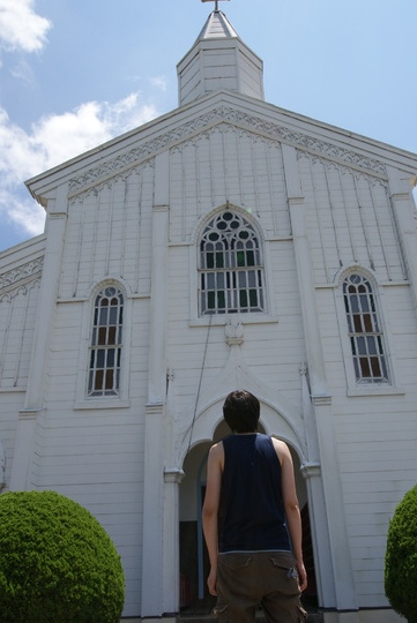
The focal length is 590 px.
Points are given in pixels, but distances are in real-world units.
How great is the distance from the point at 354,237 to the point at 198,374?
4.87 meters

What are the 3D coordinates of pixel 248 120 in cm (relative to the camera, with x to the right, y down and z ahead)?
(105, -483, 1528)

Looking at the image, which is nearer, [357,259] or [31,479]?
[31,479]

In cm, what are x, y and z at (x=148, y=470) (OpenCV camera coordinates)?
(-113, 300, 1091)

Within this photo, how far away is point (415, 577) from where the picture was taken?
6.49m

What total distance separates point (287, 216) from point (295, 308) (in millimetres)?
2455

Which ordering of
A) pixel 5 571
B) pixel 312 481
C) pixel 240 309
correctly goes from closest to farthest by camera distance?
pixel 5 571 < pixel 312 481 < pixel 240 309

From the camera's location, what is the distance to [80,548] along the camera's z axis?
6.96 m

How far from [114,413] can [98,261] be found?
381 centimetres

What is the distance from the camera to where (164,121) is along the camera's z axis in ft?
50.2

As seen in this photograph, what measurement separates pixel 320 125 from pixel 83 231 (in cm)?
639

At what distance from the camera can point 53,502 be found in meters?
7.39

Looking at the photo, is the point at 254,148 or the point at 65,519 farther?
the point at 254,148

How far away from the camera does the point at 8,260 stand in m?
13.9

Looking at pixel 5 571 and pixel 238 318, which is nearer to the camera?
pixel 5 571

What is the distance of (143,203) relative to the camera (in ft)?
47.2

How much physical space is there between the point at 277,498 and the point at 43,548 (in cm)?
446

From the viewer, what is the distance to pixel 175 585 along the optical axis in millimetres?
10119

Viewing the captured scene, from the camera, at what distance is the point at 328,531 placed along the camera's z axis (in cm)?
1033

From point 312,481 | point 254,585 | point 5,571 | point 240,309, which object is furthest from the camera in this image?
point 240,309

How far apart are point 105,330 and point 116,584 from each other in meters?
6.55

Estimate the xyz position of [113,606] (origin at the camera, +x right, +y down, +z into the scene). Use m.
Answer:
(-1.19, 3.71, 7.13)

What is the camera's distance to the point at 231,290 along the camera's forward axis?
13.2 meters
